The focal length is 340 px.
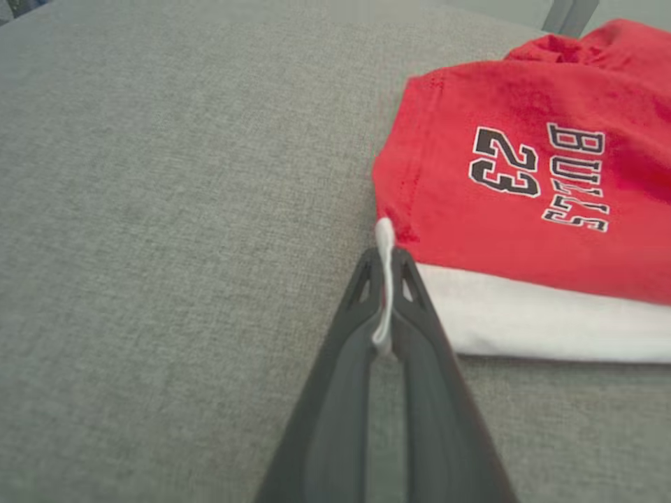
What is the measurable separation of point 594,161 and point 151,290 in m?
0.187

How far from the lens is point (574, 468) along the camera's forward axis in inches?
3.78

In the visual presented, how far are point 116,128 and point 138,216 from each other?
55 millimetres

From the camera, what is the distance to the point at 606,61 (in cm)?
16.9

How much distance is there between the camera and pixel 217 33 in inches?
8.49

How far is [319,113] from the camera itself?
0.172 meters

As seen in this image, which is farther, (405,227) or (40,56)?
(40,56)

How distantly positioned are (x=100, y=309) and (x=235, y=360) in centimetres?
4.7

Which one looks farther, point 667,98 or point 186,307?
point 667,98

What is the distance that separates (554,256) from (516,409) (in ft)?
0.185

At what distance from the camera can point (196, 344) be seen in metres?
0.113

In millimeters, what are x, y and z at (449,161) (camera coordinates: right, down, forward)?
(49, -39, 141)

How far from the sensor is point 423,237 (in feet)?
0.400

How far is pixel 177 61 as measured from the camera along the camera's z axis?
0.195 m

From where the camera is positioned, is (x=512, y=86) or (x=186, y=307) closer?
(x=186, y=307)

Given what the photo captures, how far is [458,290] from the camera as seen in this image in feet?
0.372

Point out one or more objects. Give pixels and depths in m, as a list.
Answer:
- garment [593,209]: 0.131 m

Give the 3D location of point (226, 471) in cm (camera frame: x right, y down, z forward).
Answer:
(-2.9, 6.0, 9.7)
